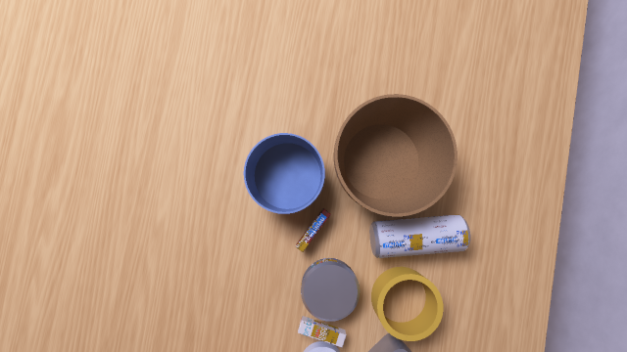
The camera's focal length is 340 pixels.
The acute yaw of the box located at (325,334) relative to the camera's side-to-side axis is 18°.
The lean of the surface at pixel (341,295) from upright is 90°.
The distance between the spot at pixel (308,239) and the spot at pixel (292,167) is 11 cm.
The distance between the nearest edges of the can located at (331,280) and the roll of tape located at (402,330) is 2 cm.
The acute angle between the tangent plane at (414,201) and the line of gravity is 8°.
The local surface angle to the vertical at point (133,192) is 90°.
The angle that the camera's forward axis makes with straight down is 3°.
